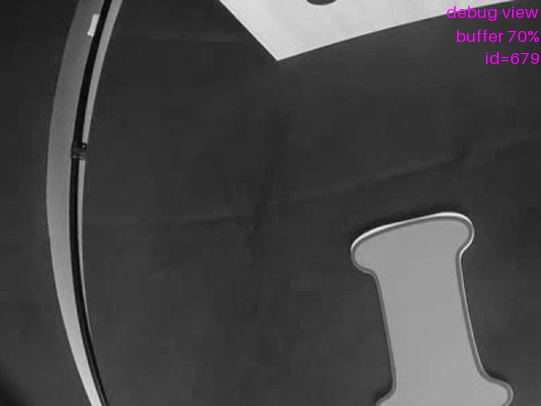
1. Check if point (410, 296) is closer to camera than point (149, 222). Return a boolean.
true
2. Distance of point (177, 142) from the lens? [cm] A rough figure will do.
73 cm
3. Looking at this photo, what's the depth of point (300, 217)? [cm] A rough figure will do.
62 cm
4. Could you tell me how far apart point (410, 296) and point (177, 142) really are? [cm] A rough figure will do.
47 cm
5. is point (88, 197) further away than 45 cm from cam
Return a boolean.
true
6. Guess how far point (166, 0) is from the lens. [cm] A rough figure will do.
85 cm
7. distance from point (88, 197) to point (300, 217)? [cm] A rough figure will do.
40 cm
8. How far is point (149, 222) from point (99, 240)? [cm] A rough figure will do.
11 cm
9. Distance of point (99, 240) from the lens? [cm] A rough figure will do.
71 cm
